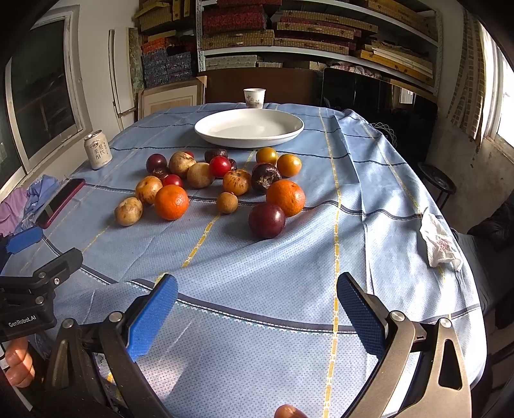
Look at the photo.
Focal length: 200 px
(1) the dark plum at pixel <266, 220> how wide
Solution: 3.9 cm
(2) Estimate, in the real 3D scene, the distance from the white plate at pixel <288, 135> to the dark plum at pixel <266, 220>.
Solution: 23.1 cm
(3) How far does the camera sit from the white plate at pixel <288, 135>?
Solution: 35.9 cm
